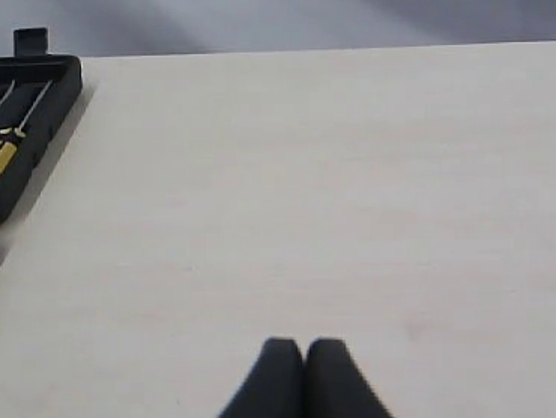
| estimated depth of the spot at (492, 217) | 44.4 centimetres |
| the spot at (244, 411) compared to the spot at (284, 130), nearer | The spot at (244, 411) |
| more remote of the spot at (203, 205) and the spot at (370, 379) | The spot at (203, 205) |
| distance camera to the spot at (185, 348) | 37.1 centimetres |
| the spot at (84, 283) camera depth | 41.8 centimetres |
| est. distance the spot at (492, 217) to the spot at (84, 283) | 24.1 centimetres |
